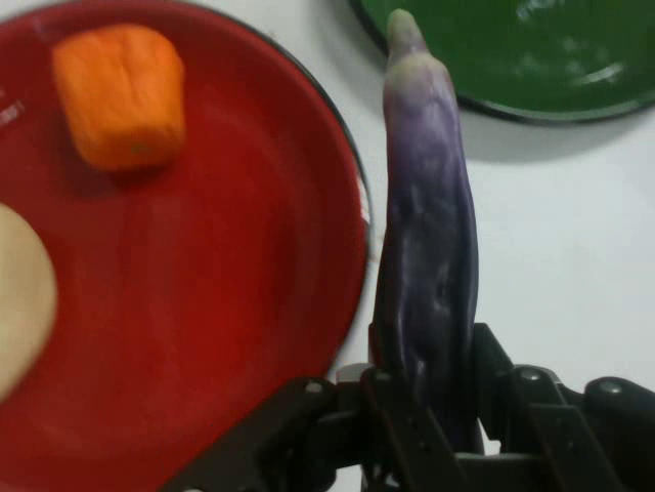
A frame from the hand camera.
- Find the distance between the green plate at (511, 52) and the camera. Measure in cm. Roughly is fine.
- The depth is 33cm.
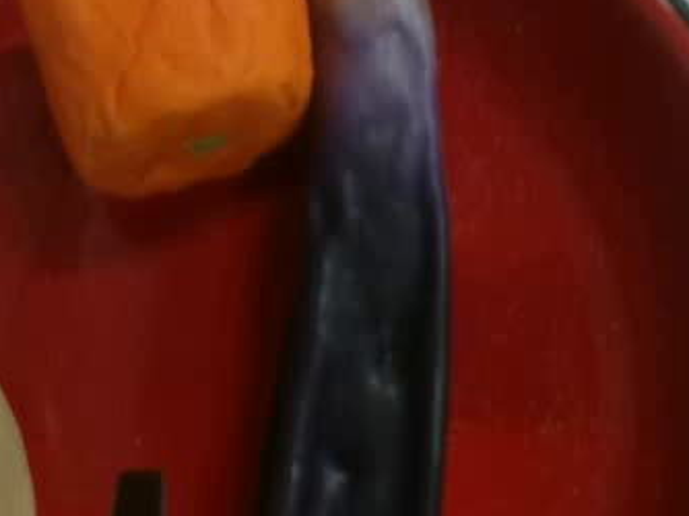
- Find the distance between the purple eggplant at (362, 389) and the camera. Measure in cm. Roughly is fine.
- The depth is 26cm.
